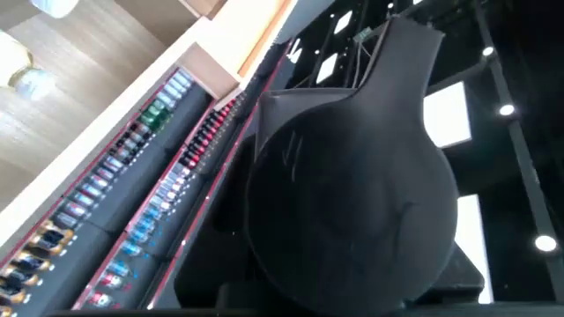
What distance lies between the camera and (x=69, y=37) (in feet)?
1.847

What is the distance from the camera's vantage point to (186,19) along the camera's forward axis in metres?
0.730

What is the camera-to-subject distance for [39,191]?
0.332m

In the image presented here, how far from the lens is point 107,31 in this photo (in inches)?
24.53

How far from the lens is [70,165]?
360 millimetres

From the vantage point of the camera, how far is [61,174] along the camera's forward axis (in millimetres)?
350

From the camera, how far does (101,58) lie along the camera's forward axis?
60.0 cm

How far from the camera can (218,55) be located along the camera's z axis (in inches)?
31.36
